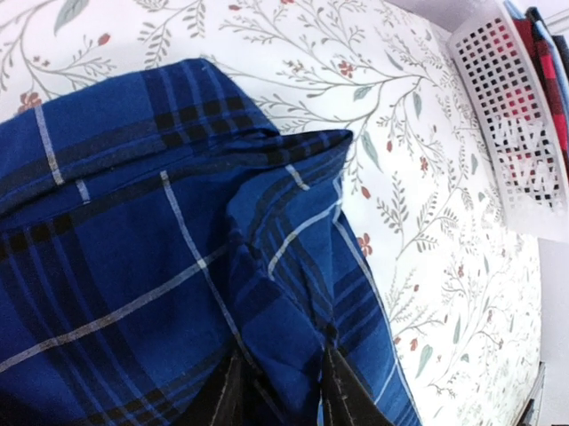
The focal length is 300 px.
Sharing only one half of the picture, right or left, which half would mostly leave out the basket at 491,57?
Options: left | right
left

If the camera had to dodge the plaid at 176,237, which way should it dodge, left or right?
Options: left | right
right

